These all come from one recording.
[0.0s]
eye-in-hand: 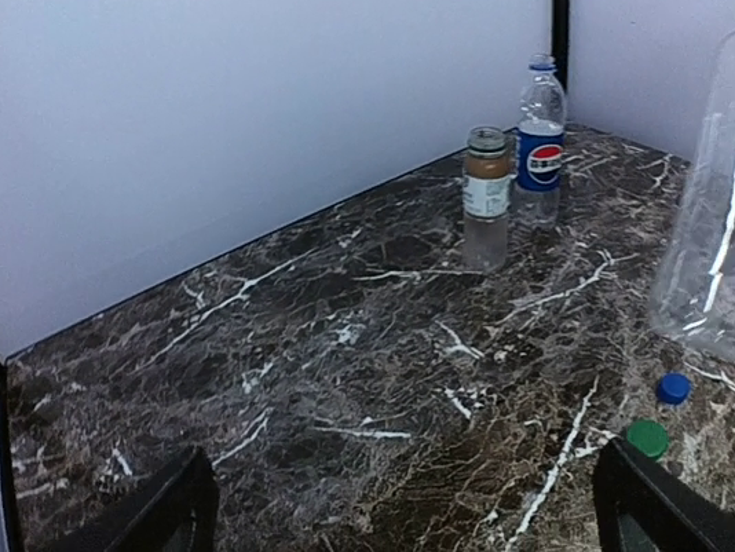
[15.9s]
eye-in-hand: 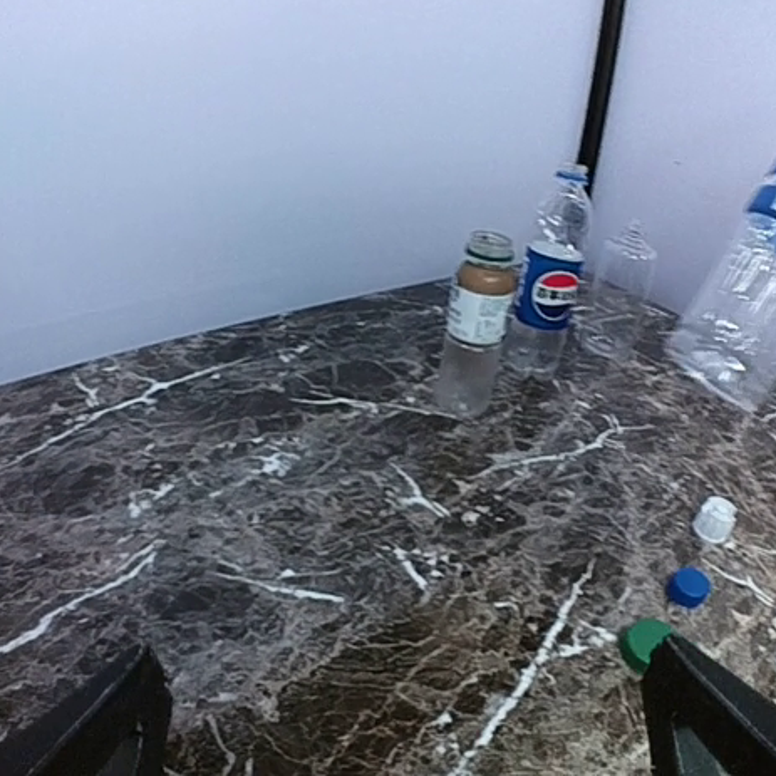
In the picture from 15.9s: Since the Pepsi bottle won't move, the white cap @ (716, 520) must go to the left in the image to meet it.
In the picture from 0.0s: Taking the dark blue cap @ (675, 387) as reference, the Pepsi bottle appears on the left side in the photo.
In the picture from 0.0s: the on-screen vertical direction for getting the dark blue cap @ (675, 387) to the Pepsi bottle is up
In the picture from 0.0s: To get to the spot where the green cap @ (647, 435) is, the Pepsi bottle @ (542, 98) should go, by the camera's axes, 3.9 centimeters to the right, 32.5 centimeters down and 19.3 centimeters back.
